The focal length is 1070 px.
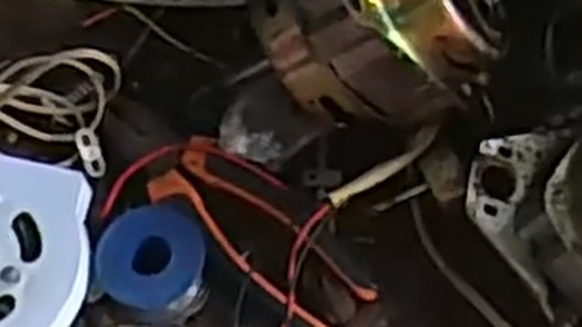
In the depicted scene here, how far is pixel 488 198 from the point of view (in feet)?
1.703

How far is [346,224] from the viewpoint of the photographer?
1.865 feet

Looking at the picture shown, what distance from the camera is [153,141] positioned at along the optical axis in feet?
1.910

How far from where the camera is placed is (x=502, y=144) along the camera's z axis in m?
0.532

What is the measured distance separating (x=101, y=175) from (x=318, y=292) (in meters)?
0.138

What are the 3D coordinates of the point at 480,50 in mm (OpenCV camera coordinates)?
(91, -54, 505)

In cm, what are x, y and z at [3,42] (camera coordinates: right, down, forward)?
(-17.2, -7.3, 64.6)

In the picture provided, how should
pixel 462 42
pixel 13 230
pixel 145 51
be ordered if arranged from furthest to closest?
pixel 145 51 → pixel 13 230 → pixel 462 42

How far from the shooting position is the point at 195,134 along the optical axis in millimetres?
573

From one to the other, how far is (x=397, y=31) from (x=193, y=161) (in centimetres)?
14.2

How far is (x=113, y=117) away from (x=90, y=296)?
10.5cm

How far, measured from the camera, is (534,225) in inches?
20.42

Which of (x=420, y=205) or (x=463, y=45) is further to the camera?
(x=420, y=205)

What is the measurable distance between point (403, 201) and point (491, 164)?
0.061 metres

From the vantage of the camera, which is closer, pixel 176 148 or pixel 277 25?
pixel 277 25

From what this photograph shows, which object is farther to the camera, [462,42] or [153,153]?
[153,153]

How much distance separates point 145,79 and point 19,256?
4.87 inches

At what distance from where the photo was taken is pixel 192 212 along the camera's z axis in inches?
21.78

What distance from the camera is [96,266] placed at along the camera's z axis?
0.545 metres

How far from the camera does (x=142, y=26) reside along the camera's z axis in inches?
24.39

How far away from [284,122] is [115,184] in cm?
9.7

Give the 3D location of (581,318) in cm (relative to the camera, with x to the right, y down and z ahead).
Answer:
(13.8, 7.4, 50.7)

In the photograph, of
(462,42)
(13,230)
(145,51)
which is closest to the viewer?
(462,42)
